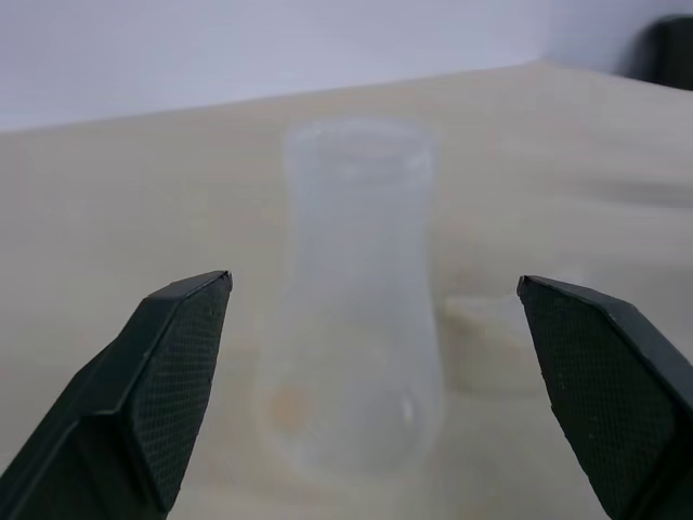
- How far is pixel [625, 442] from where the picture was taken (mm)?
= 65
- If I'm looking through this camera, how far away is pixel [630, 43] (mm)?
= 912
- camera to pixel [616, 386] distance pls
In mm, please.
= 67
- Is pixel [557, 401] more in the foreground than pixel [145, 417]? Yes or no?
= No
